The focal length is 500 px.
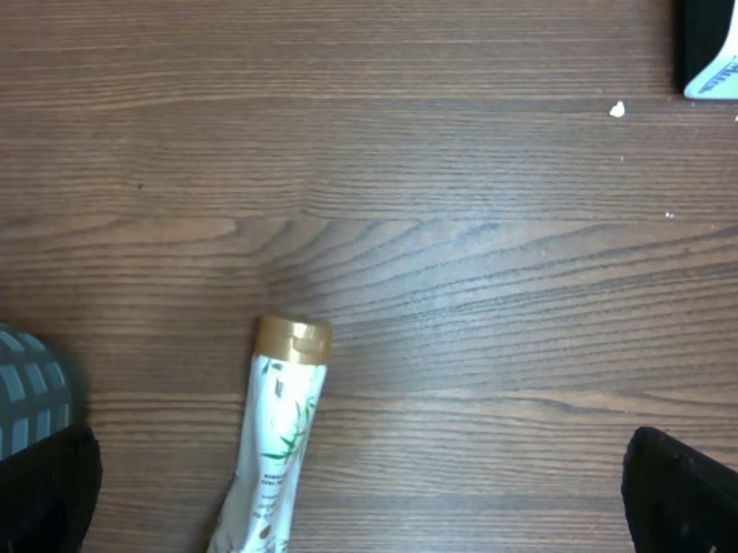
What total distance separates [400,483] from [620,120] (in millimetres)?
305

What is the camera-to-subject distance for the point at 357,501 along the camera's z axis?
1.123 ft

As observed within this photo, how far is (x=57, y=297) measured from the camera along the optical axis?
0.342 metres

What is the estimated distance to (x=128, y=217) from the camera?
348 mm

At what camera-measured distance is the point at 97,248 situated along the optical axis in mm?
346

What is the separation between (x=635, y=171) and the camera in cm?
36.6

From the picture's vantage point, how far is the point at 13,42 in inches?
13.88

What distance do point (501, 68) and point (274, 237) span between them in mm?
206

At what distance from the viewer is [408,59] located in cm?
36.4

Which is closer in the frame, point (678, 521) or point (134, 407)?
point (678, 521)

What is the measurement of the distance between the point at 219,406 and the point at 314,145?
19.5 cm

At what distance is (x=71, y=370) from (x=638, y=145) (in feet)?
1.392

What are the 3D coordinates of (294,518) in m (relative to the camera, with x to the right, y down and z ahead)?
(-0.051, 0.166, 0.340)

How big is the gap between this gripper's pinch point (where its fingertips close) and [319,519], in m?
0.281

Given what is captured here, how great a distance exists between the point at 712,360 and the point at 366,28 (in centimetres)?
34.5

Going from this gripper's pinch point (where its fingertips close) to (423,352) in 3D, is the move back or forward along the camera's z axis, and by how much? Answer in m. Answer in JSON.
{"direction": "forward", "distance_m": 0.256}

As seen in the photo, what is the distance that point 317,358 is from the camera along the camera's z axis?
0.308m

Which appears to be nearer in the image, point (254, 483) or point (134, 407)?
point (254, 483)

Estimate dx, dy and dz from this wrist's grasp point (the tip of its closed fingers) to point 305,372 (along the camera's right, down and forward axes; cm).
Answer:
(-3.5, 2.4, 20.6)

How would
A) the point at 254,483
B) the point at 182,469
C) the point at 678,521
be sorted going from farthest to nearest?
the point at 182,469, the point at 254,483, the point at 678,521

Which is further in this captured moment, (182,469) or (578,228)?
(578,228)

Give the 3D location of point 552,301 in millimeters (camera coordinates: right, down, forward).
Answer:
(130, 18, 357)

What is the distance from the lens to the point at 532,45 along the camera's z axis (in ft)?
1.209

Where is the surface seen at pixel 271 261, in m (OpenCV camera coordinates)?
(-0.069, -0.010, 0.350)

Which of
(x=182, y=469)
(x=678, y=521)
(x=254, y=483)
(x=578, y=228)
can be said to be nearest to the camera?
(x=678, y=521)

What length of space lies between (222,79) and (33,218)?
0.167 m

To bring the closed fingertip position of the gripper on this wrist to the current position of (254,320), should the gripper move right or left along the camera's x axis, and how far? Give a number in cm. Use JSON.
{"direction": "left", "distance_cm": 7.7}
